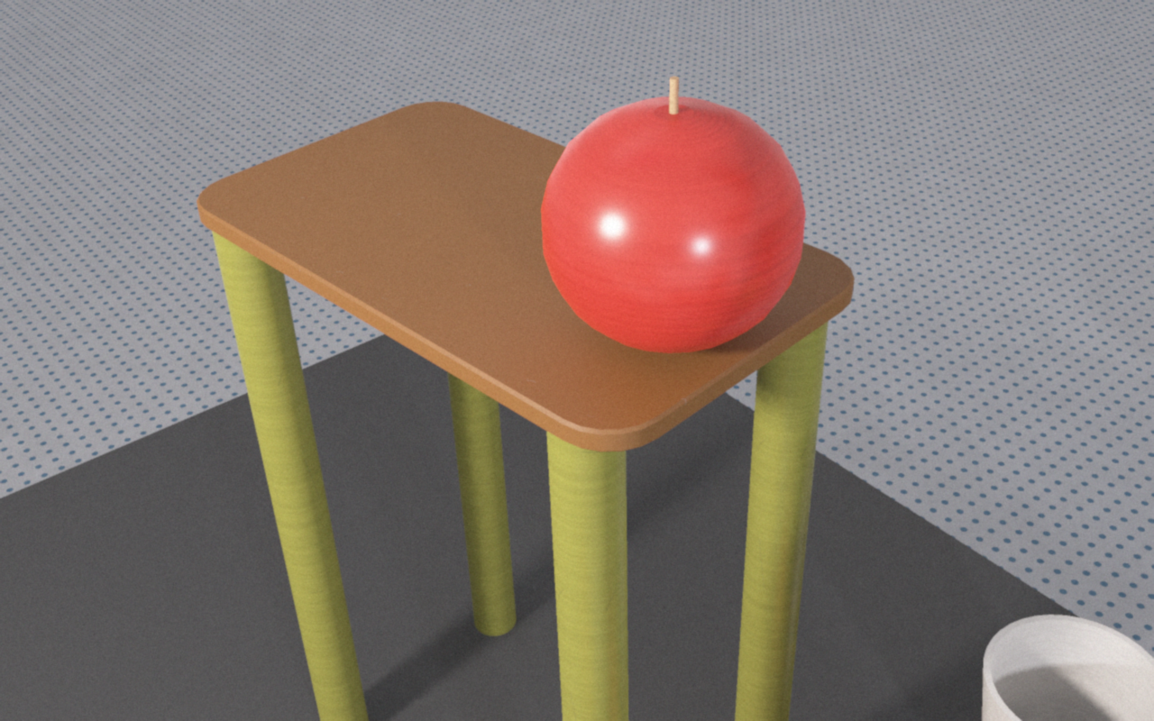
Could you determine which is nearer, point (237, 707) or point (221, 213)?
point (221, 213)

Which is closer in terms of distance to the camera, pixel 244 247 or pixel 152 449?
pixel 244 247

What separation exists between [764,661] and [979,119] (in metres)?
2.565

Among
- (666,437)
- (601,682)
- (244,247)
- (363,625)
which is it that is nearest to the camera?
(601,682)

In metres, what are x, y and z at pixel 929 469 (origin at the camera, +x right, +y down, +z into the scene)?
(0.520, 0.160, 1.859)

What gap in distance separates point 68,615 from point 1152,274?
2.079 m

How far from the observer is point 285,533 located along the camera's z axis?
0.557m

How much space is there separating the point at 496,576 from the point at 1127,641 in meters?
0.309

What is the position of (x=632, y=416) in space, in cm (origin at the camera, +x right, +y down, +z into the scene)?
(1.6, 1.6, 35.8)

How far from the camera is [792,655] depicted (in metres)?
0.526

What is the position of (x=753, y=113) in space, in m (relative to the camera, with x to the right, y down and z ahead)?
(0.408, -0.573, 2.919)

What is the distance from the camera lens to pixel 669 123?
1.147 ft

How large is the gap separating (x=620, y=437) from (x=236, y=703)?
39.7 centimetres

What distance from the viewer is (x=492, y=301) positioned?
41.1 cm

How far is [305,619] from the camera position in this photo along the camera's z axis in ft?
1.928

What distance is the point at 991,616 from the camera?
0.698 m

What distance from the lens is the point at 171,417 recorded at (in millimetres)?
2018

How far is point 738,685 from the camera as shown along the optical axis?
1.784 feet

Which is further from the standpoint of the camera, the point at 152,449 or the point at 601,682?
the point at 152,449

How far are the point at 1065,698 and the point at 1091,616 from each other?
111.5 centimetres

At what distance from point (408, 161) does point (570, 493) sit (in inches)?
7.21

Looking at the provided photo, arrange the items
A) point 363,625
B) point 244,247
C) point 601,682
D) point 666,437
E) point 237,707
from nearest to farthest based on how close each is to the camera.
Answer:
point 601,682, point 244,247, point 237,707, point 363,625, point 666,437

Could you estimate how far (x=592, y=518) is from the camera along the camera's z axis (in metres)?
0.379
